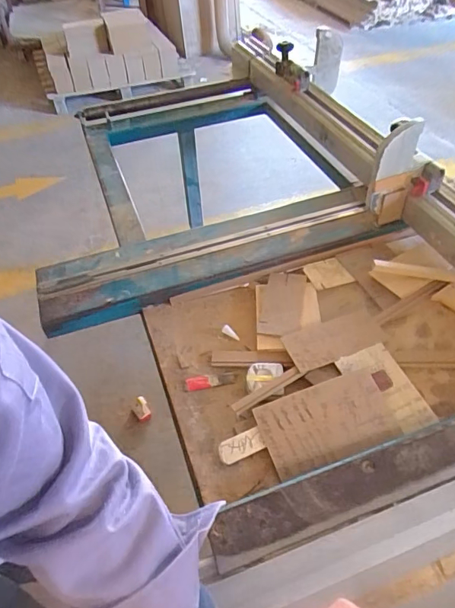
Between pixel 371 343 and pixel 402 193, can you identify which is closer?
pixel 371 343

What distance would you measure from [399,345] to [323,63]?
2.717 ft

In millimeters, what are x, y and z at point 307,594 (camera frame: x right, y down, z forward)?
(80, 291, 453)

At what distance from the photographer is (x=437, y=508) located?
19.71 inches

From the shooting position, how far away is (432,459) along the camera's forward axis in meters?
0.538

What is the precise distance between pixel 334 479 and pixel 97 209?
1947 millimetres

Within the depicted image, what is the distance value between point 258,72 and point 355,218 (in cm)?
67.0

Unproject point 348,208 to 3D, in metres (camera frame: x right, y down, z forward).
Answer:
(0.240, -0.189, 0.891)

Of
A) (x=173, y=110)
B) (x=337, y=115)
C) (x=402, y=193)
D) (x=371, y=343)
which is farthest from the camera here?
(x=173, y=110)

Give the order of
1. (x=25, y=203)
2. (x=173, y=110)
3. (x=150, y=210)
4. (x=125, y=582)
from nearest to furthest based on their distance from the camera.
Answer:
(x=125, y=582)
(x=173, y=110)
(x=25, y=203)
(x=150, y=210)

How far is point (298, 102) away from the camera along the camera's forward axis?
1123 millimetres

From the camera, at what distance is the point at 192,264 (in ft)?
2.601

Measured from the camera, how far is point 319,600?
17.68 inches

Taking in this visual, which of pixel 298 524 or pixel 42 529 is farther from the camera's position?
pixel 298 524

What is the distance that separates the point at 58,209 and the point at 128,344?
0.903 metres

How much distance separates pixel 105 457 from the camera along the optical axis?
0.372 meters

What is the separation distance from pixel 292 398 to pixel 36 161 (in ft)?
7.052

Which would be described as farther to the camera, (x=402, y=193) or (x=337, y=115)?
(x=337, y=115)

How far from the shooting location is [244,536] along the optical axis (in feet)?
1.602

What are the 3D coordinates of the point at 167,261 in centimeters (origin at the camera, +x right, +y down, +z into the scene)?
(-10.8, -7.5, 80.4)

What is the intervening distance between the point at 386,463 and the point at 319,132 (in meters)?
0.779

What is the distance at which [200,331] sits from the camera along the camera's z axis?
732mm

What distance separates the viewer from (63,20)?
2.281 meters
